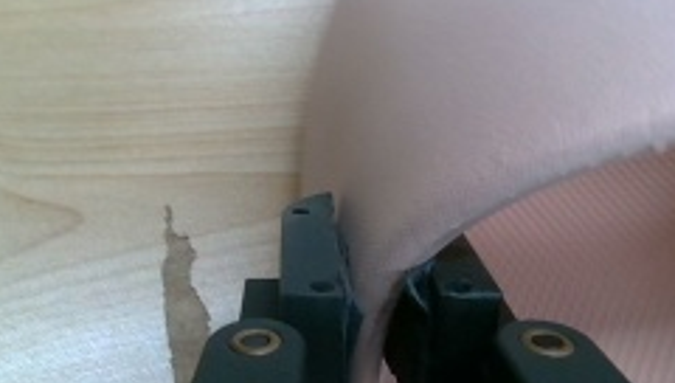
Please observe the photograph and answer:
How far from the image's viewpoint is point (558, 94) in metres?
0.082

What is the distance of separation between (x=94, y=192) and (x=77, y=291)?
0.076ft

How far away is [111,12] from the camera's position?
0.157m

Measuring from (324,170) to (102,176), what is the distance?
0.176ft

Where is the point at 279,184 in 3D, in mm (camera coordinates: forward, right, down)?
(149, -14, -2)

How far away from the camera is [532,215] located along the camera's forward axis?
17.4 centimetres

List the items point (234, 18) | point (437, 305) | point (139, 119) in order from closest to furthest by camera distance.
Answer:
1. point (437, 305)
2. point (139, 119)
3. point (234, 18)

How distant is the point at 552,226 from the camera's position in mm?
174

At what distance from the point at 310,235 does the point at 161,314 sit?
51 millimetres

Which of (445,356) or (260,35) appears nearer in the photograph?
(445,356)

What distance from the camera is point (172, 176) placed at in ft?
0.465

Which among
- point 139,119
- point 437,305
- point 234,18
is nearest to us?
point 437,305

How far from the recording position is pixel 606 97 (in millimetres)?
80

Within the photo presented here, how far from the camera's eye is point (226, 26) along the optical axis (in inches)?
6.49

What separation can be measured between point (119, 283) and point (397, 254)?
0.069m

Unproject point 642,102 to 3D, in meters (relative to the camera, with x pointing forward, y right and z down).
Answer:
(0.078, 0.037, -0.011)

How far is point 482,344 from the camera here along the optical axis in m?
0.080

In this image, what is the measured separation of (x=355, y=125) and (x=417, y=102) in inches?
0.58

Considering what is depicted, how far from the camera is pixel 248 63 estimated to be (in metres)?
0.162

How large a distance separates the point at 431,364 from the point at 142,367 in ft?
0.223

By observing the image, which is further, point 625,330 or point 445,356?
point 625,330

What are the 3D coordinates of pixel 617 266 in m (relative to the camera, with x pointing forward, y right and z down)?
(0.173, 0.077, 0.021)

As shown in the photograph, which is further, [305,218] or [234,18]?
[234,18]
